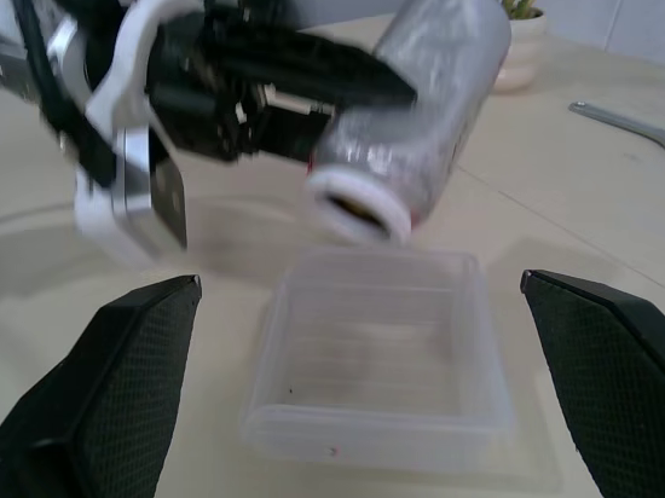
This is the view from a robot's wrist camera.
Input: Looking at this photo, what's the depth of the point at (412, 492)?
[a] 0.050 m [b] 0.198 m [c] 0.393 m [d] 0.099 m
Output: b
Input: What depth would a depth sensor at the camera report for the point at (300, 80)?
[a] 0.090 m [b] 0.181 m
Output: b
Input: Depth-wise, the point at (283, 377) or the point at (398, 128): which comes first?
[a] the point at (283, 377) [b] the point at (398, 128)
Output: b
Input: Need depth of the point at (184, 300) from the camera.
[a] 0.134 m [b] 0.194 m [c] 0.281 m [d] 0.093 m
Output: d
